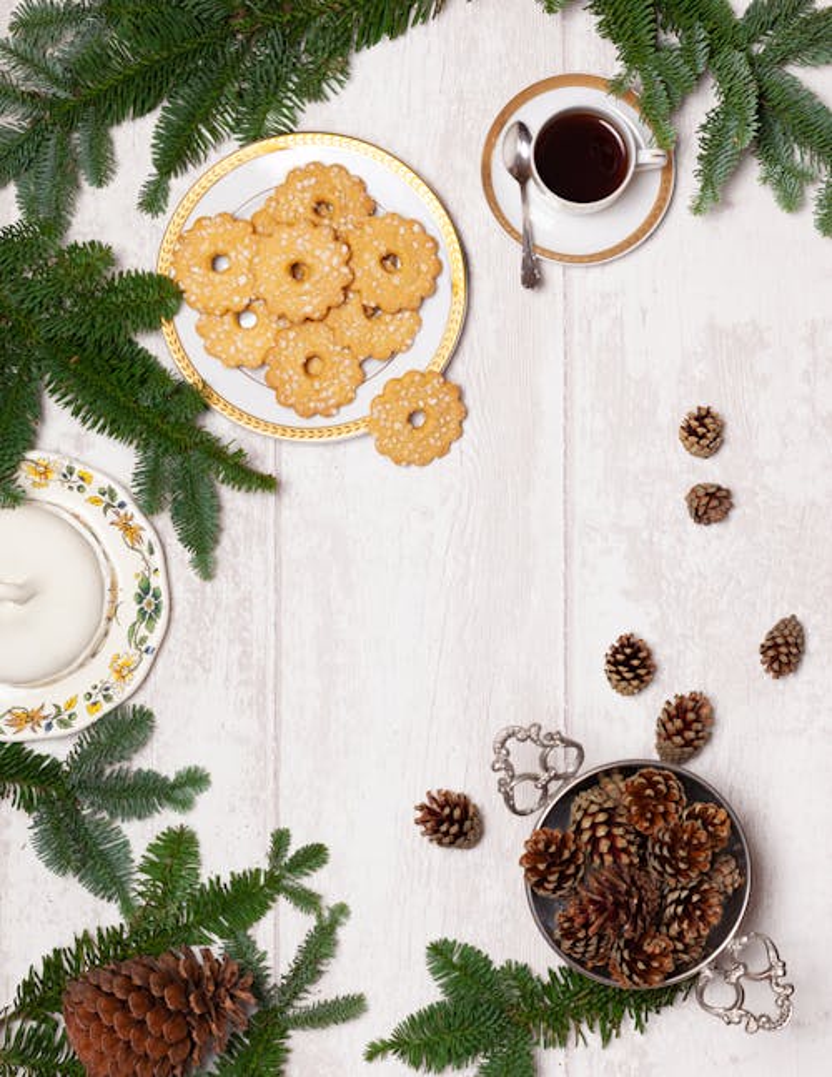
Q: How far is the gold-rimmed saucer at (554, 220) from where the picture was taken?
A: 1.25 metres.
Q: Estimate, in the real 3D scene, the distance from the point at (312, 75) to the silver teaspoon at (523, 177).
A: 0.17 metres.
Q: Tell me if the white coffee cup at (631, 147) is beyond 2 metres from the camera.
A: No.
